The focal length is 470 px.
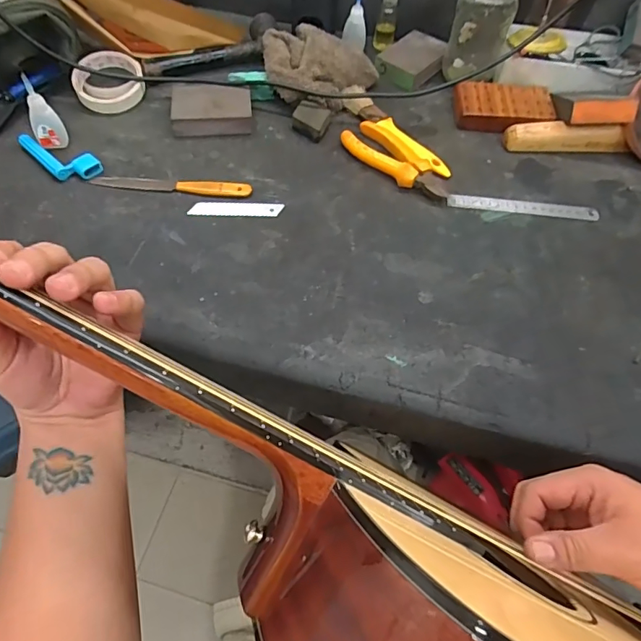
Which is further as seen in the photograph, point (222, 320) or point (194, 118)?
point (194, 118)

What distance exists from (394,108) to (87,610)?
633 millimetres

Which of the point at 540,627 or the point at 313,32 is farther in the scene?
the point at 313,32

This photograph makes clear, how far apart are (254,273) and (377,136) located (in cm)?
24.8

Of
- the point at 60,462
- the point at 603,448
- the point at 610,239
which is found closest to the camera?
the point at 60,462

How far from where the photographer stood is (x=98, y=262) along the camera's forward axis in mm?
291

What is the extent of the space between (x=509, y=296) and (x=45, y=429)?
423 mm

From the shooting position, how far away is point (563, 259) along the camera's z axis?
0.512 meters

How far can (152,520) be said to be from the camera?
41.69 inches

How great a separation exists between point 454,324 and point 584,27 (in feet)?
1.614

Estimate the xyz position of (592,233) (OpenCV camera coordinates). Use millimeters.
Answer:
(303, -98, 540)

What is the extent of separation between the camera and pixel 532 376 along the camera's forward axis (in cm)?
43.8

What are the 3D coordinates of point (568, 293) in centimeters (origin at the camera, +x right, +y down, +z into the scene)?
(24.8, -2.7, 48.6)

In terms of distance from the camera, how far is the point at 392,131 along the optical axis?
23.25 inches

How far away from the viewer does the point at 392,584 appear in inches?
8.47

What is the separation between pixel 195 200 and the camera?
52.7cm

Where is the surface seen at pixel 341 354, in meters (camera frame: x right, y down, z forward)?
(0.019, 0.031, 0.437)

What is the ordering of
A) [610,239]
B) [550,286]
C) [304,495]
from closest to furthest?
1. [304,495]
2. [550,286]
3. [610,239]

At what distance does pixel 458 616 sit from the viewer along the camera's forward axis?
0.199 meters

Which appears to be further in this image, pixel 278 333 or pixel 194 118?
pixel 194 118

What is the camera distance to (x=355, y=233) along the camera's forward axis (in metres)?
0.514

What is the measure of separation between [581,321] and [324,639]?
0.377 metres

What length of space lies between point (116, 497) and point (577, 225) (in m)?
0.534
